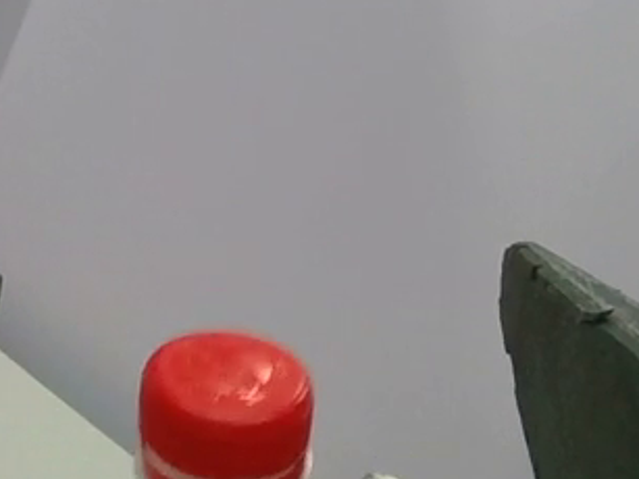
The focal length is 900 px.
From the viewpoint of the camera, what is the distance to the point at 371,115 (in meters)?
0.885

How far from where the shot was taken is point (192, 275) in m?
0.973

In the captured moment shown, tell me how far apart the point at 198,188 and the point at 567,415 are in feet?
2.824

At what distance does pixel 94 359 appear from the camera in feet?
3.382

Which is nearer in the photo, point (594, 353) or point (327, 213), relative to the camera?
point (594, 353)

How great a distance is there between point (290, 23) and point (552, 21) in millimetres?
257

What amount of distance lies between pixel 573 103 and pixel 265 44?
310 millimetres

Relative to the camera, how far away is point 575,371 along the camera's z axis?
11.3cm

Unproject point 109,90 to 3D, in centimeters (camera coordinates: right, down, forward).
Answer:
(-23.6, -16.7, 98.8)

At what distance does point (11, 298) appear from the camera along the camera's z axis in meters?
1.069

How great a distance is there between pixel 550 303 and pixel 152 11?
900 mm

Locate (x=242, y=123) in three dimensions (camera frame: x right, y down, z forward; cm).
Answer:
(-8.1, -12.2, 93.4)

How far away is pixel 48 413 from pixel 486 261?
1.569 ft

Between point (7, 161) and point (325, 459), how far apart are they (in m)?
0.503

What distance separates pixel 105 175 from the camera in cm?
100.1

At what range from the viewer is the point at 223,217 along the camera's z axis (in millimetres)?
952

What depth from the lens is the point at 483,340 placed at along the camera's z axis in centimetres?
86.7

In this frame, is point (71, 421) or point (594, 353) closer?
point (594, 353)

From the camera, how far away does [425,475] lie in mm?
899

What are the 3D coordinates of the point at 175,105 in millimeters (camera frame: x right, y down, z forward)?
(-156, -146, 959)
